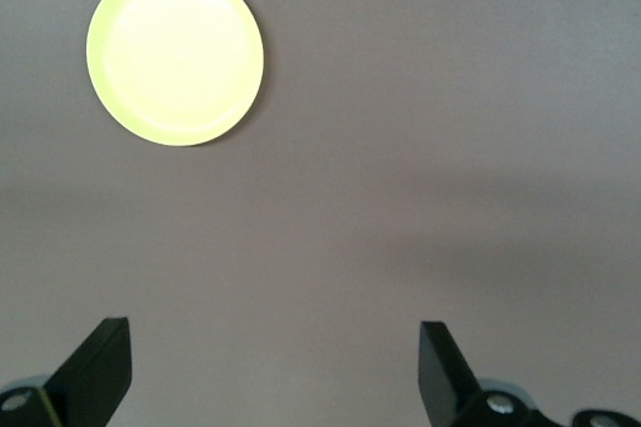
sideways and up-down TCP shift to the yellow plate at (175, 56):
13.2 centimetres to the left / 12.1 centimetres up
TCP approach distance the yellow plate at (175, 56):
37.6 centimetres
